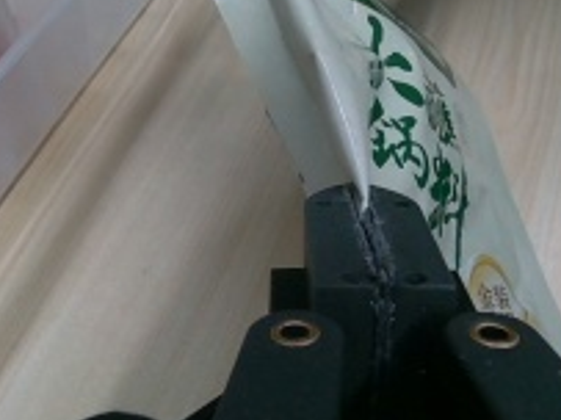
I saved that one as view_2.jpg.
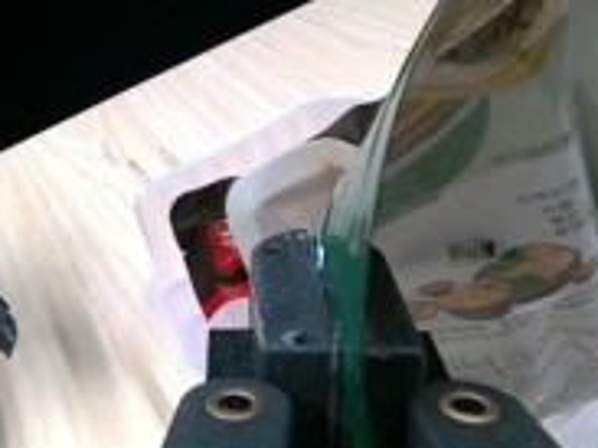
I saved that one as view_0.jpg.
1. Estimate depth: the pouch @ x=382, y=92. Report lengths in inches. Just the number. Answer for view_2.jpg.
5.0
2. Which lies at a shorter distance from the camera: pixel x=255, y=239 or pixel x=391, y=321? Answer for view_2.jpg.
pixel x=391, y=321
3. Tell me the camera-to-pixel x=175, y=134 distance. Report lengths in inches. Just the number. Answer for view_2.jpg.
8.7
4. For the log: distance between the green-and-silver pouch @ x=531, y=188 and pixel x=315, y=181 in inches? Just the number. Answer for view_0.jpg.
3.5
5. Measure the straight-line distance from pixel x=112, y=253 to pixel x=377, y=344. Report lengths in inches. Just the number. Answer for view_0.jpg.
15.7
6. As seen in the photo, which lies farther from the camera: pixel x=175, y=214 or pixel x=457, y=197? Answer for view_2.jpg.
pixel x=175, y=214
